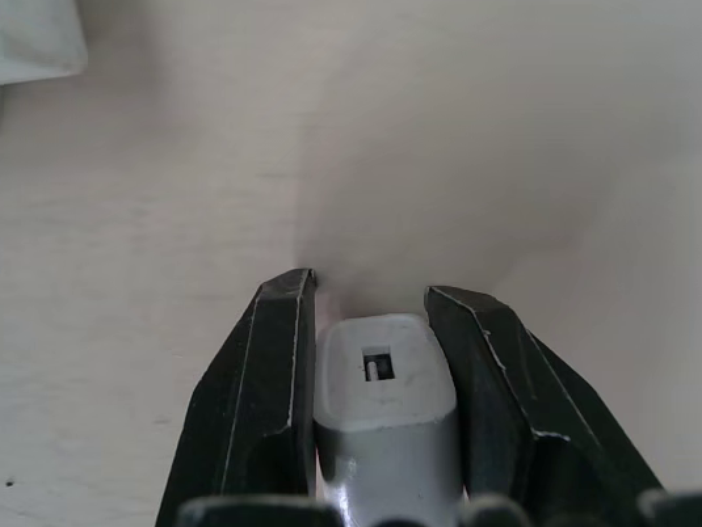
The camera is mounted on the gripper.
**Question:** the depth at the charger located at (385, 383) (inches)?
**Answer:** 3.2 inches.

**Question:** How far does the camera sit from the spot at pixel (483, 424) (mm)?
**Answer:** 72 millimeters.

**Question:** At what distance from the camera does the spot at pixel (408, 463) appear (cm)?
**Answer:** 7.7 centimeters.

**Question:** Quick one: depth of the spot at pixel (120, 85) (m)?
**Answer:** 0.092 meters.

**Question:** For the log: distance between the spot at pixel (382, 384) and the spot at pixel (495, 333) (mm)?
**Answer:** 19 millimeters.

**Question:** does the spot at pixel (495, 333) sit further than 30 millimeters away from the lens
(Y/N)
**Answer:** Y.

